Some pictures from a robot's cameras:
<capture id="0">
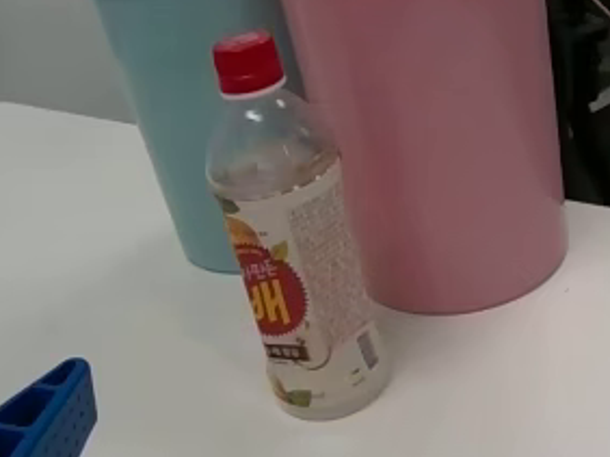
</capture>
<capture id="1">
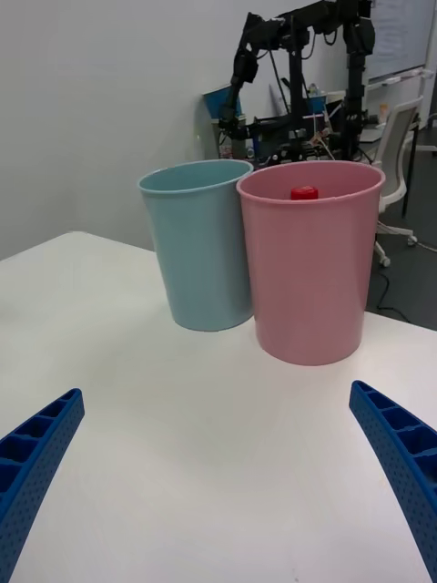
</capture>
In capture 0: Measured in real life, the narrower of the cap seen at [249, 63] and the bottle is the cap.
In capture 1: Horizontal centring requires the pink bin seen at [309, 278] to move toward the left.
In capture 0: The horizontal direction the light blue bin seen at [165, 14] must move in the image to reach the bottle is right.
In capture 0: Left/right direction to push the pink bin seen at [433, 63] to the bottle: left.
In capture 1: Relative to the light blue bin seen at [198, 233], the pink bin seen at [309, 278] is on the right in the image.
